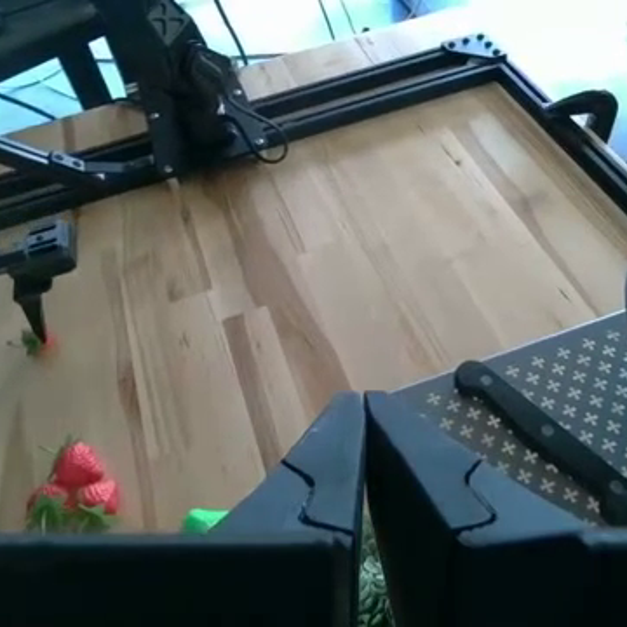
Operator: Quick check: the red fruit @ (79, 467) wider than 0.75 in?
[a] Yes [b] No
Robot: [a] Yes
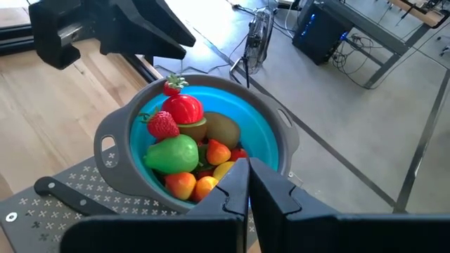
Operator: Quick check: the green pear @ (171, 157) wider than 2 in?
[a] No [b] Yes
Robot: [a] No
